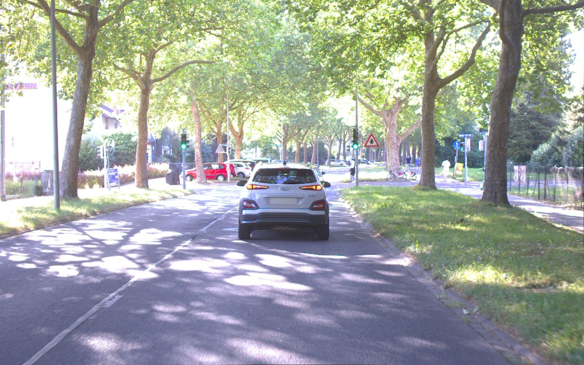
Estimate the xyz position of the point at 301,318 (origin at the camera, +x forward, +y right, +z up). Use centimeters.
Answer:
(1028, 11, -137)

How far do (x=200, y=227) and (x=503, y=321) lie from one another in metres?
15.6

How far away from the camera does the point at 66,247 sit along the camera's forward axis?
60.9 ft

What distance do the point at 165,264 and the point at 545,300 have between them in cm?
699

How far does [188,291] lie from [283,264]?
12.1 ft

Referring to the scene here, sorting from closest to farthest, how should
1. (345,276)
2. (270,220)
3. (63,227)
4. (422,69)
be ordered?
(345,276), (270,220), (63,227), (422,69)

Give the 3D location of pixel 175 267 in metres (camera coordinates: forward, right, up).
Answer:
(15.19, -1.67, -1.28)

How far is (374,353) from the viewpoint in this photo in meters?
8.46

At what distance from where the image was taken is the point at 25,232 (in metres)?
22.0

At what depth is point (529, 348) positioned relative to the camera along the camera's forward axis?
8.53m

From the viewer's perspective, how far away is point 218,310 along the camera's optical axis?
1091 centimetres

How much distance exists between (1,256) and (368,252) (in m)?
6.07

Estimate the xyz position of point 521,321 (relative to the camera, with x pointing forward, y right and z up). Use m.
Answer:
(9.21, 2.04, -1.26)

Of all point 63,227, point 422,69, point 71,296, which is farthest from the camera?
point 422,69

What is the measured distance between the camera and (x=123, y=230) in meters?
23.3

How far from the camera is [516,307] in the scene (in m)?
10.2

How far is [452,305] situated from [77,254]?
795cm

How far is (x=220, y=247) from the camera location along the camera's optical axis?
18809 millimetres

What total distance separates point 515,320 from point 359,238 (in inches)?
443

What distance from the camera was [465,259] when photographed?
48.1ft

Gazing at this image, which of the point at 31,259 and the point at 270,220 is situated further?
the point at 270,220

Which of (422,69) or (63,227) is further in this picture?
(422,69)

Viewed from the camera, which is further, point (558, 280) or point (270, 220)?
point (270, 220)
